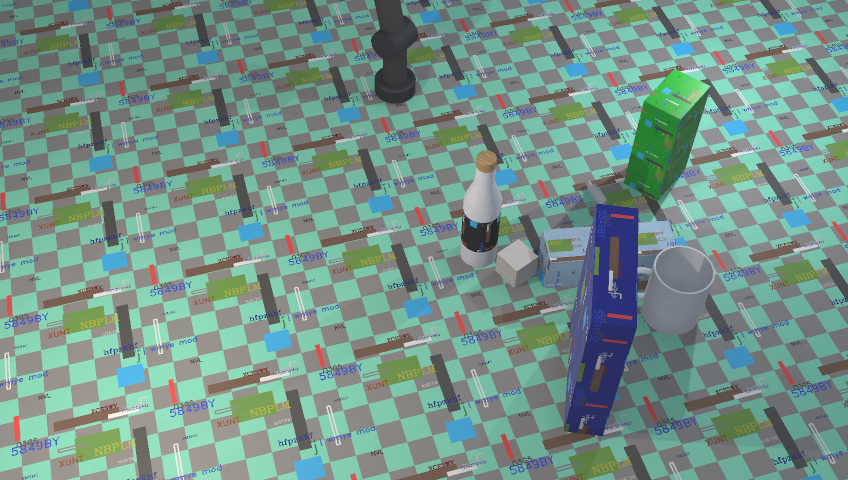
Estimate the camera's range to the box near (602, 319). 1.30 meters
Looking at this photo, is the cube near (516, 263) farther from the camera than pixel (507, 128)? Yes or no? no
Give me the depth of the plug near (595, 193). 1.79 meters
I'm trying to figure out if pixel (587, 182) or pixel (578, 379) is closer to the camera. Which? pixel (578, 379)
